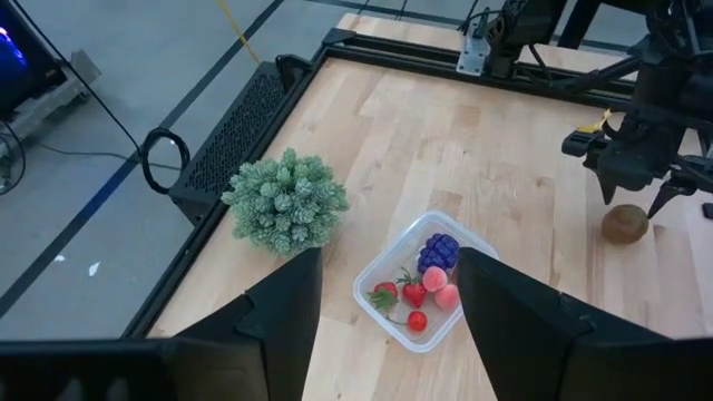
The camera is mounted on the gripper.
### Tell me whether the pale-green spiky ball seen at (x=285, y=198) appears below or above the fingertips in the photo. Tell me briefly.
In the photo, the pale-green spiky ball seen at (x=285, y=198) is above the fingertips.

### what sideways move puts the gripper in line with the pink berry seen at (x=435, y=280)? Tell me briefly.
3.4 in right, roughly.

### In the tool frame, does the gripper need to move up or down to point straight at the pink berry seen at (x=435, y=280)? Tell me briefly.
Shift down.

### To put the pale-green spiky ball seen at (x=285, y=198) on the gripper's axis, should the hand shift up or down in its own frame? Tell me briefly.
You'd move down.

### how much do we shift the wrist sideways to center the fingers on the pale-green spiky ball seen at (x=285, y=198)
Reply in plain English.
Roughly 3.8 in left for the pale-green spiky ball seen at (x=285, y=198).

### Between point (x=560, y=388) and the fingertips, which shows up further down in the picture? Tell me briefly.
In the picture, point (x=560, y=388) appears further down.

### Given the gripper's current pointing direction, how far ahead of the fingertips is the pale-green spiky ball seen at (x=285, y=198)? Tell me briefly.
Looks like 11.9 in.

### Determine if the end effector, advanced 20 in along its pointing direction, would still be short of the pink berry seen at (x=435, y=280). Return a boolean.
false

